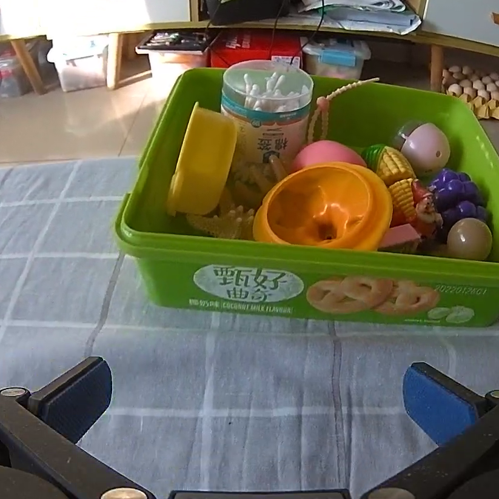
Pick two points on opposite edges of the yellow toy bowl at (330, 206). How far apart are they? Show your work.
Actual size ≈ 7.8 cm
Opposite edges: (264, 199), (392, 210)
Size in the image = √((392 − 264)² + (210 − 199)²) = 128 px
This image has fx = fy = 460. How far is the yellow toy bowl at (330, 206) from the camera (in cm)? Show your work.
Depth = focal length × actual size / size in the image = 460 × 7.8 / 128 = 28.0 cm
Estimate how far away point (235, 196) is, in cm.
31.9
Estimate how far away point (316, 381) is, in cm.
24.9
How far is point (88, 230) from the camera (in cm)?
32.1
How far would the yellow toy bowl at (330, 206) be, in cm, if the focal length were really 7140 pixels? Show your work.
Depth = focal length × actual size / size in the image = 7140 × 7.8 / 128 = 435.1 cm
